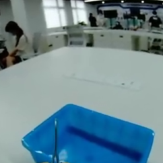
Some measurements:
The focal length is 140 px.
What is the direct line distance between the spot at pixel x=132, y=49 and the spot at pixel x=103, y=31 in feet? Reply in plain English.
About 2.1 feet.

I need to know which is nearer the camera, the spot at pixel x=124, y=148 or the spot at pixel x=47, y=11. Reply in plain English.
The spot at pixel x=124, y=148 is the nearer one.

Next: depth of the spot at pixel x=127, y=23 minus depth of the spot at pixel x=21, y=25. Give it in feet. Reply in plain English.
I'd say 3.4 feet.

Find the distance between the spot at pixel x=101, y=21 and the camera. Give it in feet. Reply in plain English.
17.4 feet or so.

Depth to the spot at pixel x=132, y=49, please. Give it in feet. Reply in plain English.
Close to 8.2 feet.

